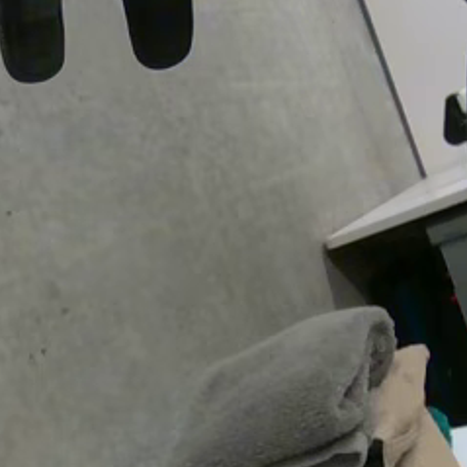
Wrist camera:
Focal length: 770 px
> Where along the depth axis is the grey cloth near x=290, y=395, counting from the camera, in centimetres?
58.5
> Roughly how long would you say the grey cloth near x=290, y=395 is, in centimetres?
20.9
